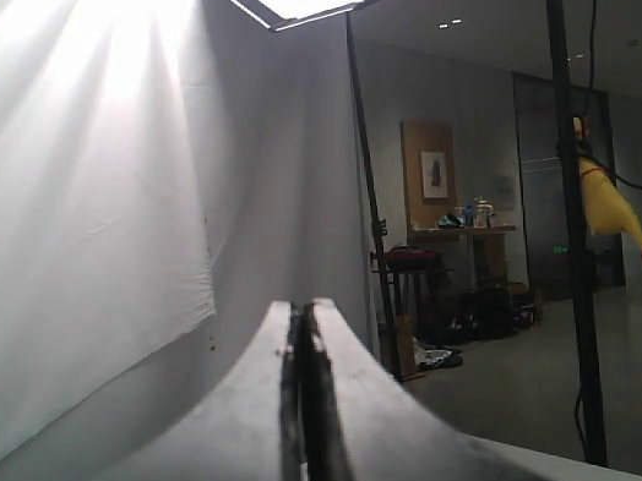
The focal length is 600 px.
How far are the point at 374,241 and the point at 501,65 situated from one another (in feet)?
15.855

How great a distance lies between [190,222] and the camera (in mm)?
1104

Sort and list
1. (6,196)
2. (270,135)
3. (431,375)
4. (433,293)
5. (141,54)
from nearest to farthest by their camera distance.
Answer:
1. (6,196)
2. (141,54)
3. (270,135)
4. (431,375)
5. (433,293)

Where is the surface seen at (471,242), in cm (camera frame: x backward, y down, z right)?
(-549.6, 1.8, 134.5)

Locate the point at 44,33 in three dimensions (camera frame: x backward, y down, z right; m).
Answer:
(-0.910, -0.321, -0.428)

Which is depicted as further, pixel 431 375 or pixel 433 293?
pixel 433 293

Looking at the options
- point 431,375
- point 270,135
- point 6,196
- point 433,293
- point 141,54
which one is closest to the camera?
point 6,196

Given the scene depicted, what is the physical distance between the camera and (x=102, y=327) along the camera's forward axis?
3.199 feet

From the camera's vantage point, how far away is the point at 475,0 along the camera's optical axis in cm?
450.4

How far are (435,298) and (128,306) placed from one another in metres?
4.352

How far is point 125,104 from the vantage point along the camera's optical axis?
102.1 centimetres

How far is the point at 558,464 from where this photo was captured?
826 millimetres

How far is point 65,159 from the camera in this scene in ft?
3.075

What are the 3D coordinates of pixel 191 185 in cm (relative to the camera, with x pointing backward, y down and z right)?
(-111.0, -10.3, -24.1)

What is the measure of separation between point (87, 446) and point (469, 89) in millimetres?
5306

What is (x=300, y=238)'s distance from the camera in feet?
4.327

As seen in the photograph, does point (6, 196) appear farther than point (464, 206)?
No

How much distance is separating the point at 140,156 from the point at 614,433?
296.4 cm

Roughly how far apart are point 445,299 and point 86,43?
4.573m

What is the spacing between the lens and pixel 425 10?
15.158ft

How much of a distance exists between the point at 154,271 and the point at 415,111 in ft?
14.813

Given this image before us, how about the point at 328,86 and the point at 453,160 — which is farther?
the point at 453,160

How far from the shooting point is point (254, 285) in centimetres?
122.2
